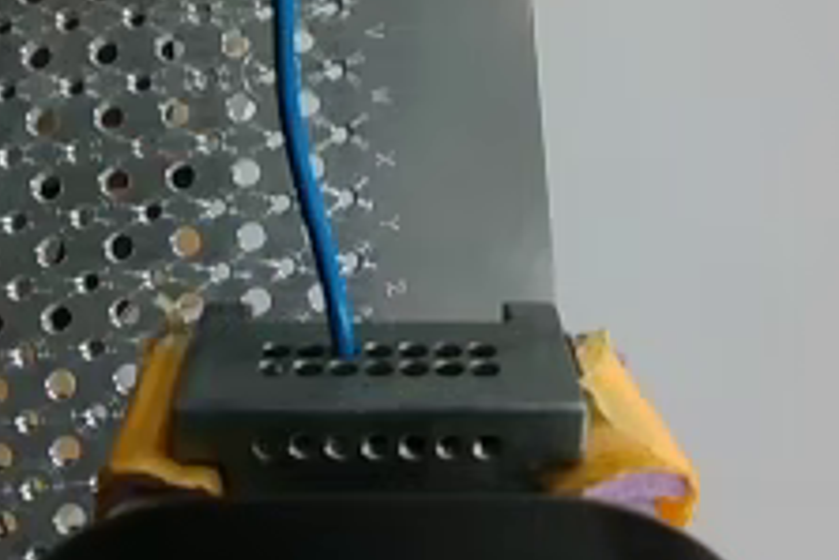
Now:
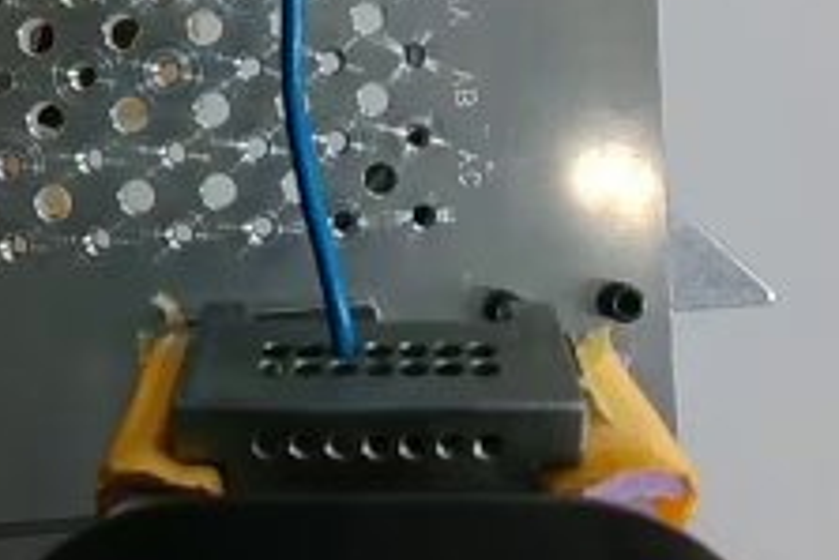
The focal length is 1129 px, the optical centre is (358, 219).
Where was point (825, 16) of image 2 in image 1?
[705, 341]
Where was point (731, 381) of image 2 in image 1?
out of view
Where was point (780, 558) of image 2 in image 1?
out of view
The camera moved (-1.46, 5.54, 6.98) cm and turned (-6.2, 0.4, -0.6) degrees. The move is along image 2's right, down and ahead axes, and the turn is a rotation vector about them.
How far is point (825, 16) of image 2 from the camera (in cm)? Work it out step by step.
Match in image 1: (705, 341)
Lens distortion: small
Without the rotation = (705, 341) rotated by (6.2, -0.4, 0.6) degrees = (694, 222)
Disparity in y = 222 - 16 = 206 px
Pixels from centre = 222 - 219 = 3 px
Depth = (focal length * move down - pixels from centre * move ahead) / disparity = (1129 * 5.54 - 3 * 6.98) / 206 = (6254.66 - 20.94) / 206 = 6233.72 / 206 = 30.3 cm
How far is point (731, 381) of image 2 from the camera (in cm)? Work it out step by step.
Match in image 1: out of view, so can't triangulate
Depth ≈ 31.7 cm
